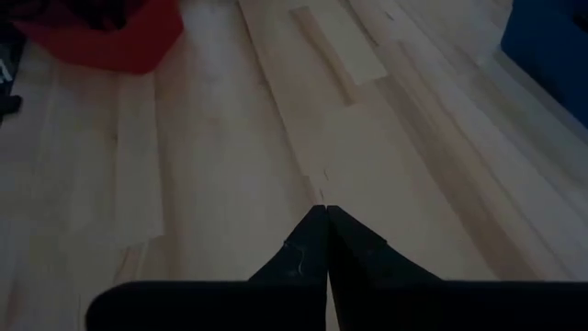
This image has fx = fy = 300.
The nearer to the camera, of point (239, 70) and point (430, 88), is point (430, 88).
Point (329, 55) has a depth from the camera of 0.374m.
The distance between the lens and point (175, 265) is 0.258m.
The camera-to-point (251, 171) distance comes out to 0.299m.
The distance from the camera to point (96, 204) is 0.300m.
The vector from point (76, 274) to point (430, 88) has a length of 0.396m.
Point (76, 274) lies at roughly 0.264m from the camera.
